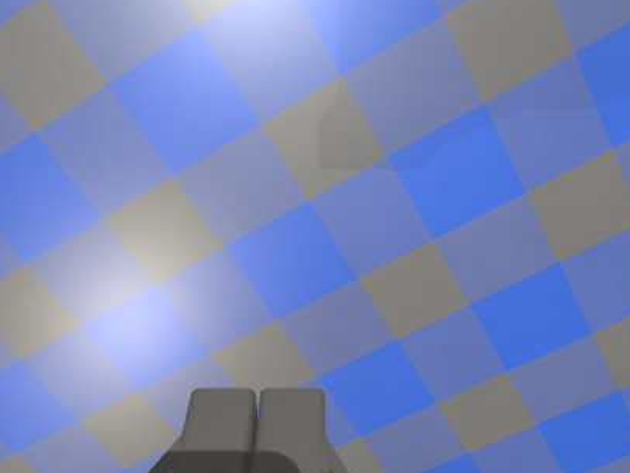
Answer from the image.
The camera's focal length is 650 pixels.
Point column 507, row 72 is at a depth of 132 millimeters.
In the real scene, point column 250, row 345 and point column 42, row 342 are separated by 51 millimeters, point to point.
The direct distance between point column 421, row 352 and point column 162, row 75 works out to 88 millimeters.
Point column 250, row 345 lies at roughly 160 millimeters from the camera.
Comparing point column 162, row 75 and point column 268, row 359, the smaller distance from the camera belongs to point column 162, row 75.
The image puts point column 42, row 342 at a depth of 160 millimeters.
